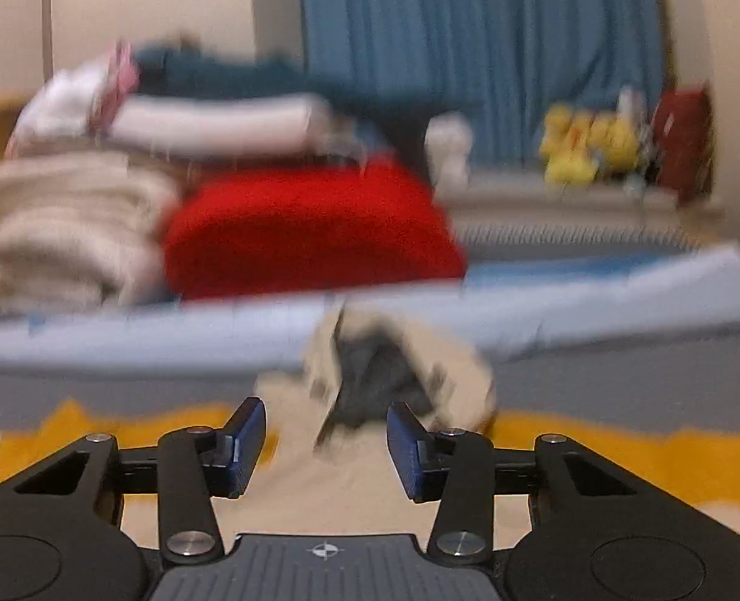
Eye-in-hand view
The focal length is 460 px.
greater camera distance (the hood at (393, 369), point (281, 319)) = point (281, 319)
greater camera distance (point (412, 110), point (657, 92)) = point (657, 92)
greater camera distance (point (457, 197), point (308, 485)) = point (457, 197)
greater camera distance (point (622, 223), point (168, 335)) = point (622, 223)
